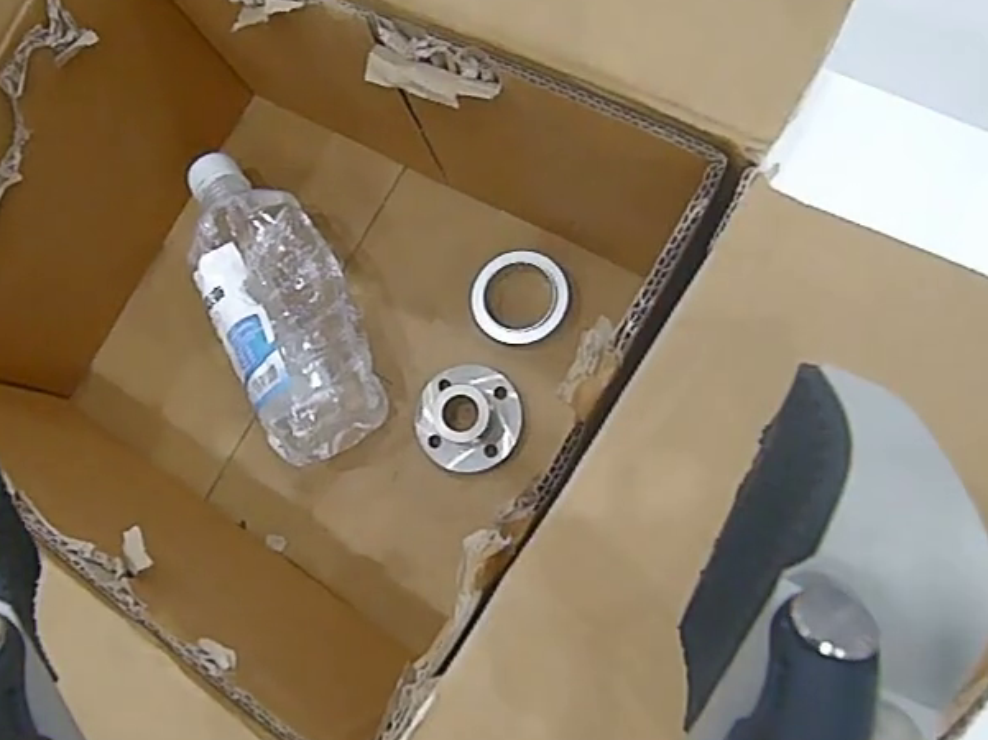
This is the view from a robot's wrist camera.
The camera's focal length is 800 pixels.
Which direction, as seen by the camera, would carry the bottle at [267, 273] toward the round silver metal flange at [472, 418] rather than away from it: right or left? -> right
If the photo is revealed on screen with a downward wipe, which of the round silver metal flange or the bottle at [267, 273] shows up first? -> the bottle
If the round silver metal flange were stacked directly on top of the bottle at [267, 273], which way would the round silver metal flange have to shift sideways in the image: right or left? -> left
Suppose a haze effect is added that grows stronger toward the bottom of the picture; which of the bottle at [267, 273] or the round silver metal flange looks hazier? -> the round silver metal flange
